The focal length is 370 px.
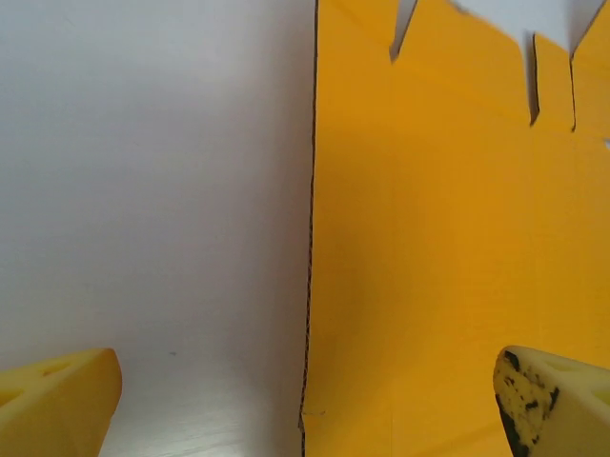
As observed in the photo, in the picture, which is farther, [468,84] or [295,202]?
[468,84]

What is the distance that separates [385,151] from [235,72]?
2.46 inches

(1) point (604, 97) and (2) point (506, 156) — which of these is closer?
(2) point (506, 156)

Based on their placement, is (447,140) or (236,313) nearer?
(236,313)

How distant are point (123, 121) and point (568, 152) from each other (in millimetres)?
223

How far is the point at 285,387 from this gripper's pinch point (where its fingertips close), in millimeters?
31

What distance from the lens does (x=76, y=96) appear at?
0.321ft

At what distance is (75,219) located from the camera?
0.314 feet

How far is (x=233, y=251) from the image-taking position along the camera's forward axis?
0.114m

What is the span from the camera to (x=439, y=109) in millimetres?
160

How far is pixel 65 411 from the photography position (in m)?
0.075

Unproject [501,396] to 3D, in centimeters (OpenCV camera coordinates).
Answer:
(4.9, 4.1, 9.0)

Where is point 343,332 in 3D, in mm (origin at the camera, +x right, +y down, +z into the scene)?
(15, 36, 130)

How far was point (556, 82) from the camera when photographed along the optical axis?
0.670 feet

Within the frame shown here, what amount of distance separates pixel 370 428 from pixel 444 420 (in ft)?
0.123

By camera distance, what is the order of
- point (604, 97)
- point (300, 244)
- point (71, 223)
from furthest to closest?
1. point (604, 97)
2. point (300, 244)
3. point (71, 223)

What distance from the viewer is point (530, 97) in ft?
0.634

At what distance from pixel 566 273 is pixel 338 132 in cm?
15.3

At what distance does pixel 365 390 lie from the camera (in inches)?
5.22

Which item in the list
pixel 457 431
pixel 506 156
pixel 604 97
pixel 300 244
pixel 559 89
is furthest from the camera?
pixel 604 97

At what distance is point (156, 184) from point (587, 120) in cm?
24.3

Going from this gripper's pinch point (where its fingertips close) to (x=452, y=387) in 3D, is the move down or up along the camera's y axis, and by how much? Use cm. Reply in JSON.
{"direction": "down", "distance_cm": 3.1}

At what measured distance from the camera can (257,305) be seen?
11.7cm

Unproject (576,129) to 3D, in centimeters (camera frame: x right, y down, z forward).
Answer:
(15.7, -5.7, 21.1)

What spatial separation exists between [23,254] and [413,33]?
0.159 metres

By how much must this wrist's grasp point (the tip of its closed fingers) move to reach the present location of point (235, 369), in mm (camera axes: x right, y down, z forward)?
(-22, 8, 19)

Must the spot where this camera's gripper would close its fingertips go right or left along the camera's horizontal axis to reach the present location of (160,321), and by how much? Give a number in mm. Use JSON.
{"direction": "left", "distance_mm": 41}
